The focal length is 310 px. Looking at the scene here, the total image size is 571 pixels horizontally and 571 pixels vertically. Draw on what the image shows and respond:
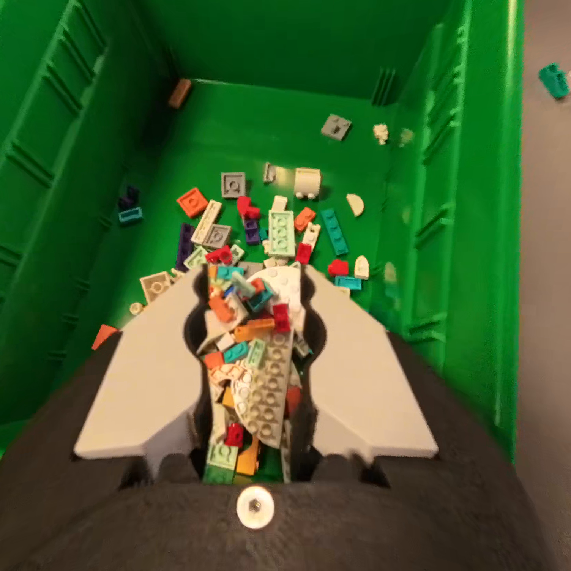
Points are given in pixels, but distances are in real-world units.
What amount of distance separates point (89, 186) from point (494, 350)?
22.0cm

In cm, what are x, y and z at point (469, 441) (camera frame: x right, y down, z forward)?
(3.8, 3.3, 6.6)

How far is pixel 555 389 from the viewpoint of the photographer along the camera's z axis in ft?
0.613

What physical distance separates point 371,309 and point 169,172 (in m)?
0.169

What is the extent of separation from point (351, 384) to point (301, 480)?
110mm

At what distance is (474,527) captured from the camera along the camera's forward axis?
0.172 ft

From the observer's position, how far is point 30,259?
15.0 centimetres

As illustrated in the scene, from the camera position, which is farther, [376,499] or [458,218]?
[458,218]

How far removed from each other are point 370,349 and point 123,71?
9.16 inches

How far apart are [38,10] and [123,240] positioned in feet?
0.386

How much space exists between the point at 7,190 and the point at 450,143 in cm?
20.4

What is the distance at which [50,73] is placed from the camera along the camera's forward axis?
150 millimetres

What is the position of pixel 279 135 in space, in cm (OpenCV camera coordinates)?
(-0.6, -10.8, 22.9)

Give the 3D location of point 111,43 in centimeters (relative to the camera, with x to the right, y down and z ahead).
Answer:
(-10.8, -14.8, 18.6)

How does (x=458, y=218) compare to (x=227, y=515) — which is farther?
(x=458, y=218)

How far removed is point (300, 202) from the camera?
21.5 centimetres

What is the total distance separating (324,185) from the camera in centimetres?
21.9

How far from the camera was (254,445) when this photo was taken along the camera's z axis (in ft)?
0.529

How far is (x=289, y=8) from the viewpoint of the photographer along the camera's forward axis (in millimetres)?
192

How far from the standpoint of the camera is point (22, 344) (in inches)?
5.94
